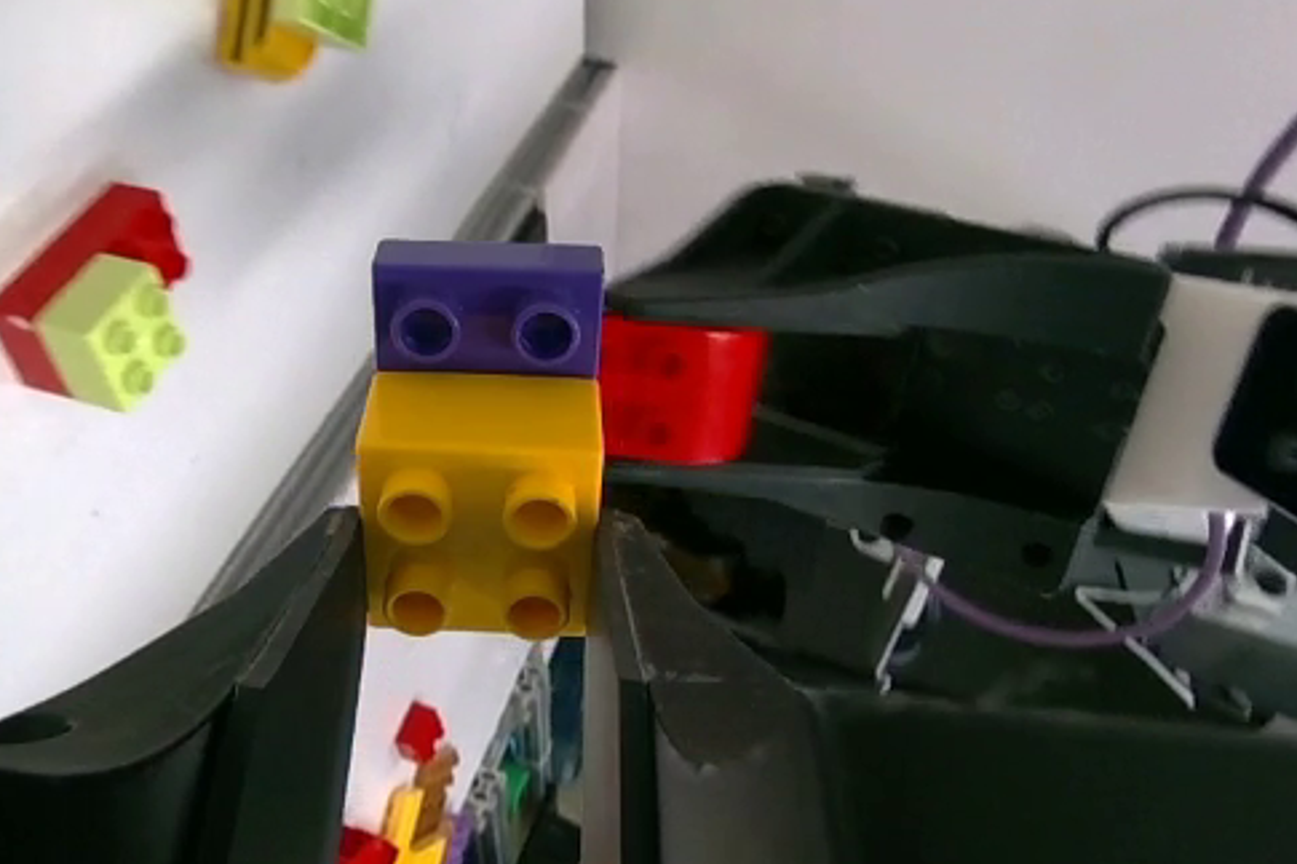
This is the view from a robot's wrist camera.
<question>In terms of distance from the camera, is the yellow brick at (480, 466) closer or farther than the lime green brick at (110, 333)?</question>
<answer>closer</answer>
<question>Toward the purple brick at (461, 306) in the image: is the yellow brick at (480, 466) moved up or down?</question>
<answer>up</answer>
<question>Direction check: does moving the purple brick at (461, 306) to the lime green brick at (110, 333) mean going left or right in the image?</question>
<answer>left</answer>
<question>Depth from the camera, the purple brick at (461, 306) as reference: is the lime green brick at (110, 333) farther or closer?</question>
<answer>farther</answer>
<question>Is the lime green brick at (110, 333) narrow enough relative to a 51 mm gripper opening? Write 1 for yes and 0 for no.</question>
<answer>1</answer>
<question>Keeping the yellow brick at (480, 466) where it is, which way must the lime green brick at (110, 333) be moved to reach it, right or left?</question>
<answer>right</answer>
<question>On screen, must the yellow brick at (480, 466) move down or up to reach the lime green brick at (110, 333)?</question>
<answer>up</answer>
<question>Is the width of the purple brick at (461, 306) greater than 33 mm? Write 1 for yes and 0 for no.</question>
<answer>0</answer>
